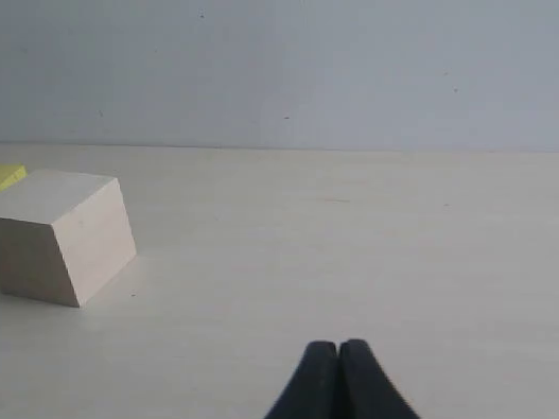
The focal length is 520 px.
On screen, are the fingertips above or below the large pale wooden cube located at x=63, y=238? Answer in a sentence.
The fingertips appear below the large pale wooden cube located at x=63, y=238 in the camera image.

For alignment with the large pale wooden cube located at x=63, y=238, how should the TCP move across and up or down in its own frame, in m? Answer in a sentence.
The alignment correction needed for the large pale wooden cube located at x=63, y=238 in the gripper's frame is 0.198 m to the left and 0.067 m down.

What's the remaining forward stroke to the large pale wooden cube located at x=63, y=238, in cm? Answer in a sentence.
To be level with the large pale wooden cube located at x=63, y=238, the gripper must still advance 26.8 cm.

